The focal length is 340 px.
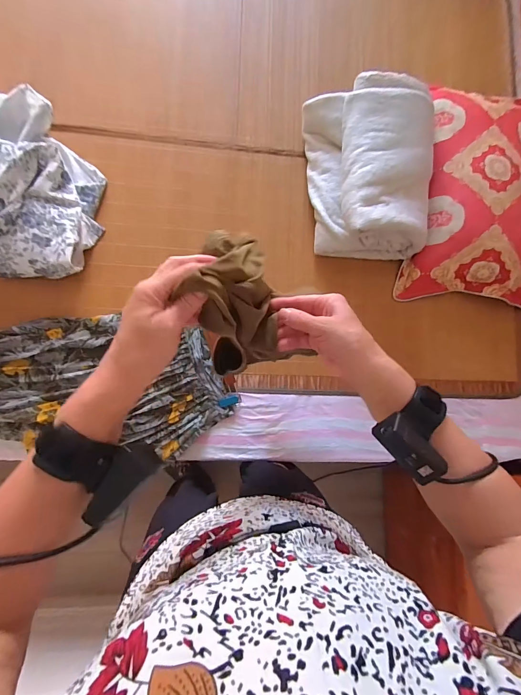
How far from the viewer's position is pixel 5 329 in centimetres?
89.7

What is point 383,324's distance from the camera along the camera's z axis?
1021 mm

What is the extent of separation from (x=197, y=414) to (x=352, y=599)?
712mm

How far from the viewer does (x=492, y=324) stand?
104.0 centimetres

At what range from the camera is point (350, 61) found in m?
1.108

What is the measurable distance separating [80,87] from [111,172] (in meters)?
0.282

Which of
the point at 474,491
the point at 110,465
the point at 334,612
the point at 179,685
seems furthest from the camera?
the point at 474,491

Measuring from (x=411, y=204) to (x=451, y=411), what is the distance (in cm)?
61.0

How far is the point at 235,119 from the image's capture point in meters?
1.025

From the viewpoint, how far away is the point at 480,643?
0.214 m

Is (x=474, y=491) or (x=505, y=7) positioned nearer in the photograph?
(x=474, y=491)

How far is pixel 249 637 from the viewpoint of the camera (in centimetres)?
21.4

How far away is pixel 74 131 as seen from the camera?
95.0 cm

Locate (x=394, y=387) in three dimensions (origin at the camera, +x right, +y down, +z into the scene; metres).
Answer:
(0.135, 0.041, 0.338)

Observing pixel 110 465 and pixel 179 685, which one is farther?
pixel 110 465

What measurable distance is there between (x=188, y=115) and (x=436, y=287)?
902 mm

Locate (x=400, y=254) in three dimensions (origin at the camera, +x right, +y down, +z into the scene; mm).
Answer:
(417, -278, 1001)

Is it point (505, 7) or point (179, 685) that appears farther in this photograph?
point (505, 7)

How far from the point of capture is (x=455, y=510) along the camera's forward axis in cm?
34.2

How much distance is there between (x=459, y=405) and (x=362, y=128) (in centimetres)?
82.2

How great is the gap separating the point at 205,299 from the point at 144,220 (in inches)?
29.76

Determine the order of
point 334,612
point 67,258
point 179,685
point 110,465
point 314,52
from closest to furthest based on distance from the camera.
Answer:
point 179,685
point 334,612
point 110,465
point 67,258
point 314,52

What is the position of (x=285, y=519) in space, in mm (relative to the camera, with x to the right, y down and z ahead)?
(30, 205, 402)
